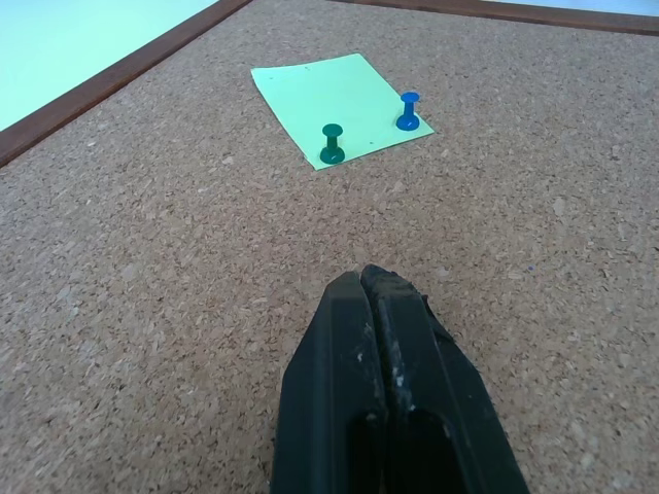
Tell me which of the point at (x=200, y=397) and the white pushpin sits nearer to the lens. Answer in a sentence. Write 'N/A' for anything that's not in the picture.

N/A

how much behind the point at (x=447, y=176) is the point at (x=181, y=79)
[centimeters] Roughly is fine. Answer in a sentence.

The point at (x=181, y=79) is farther by 5 centimetres.

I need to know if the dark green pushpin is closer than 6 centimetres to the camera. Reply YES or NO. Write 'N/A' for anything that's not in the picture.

NO

